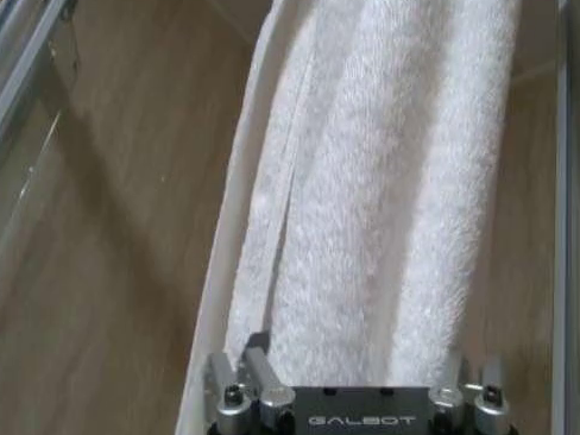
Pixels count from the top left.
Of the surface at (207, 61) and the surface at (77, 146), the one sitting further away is the surface at (207, 61).
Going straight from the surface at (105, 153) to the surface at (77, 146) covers 5.0 cm.
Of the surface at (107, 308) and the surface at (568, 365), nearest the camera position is the surface at (568, 365).
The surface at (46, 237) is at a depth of 78.8 cm.
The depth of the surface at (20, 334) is 74.6 cm.
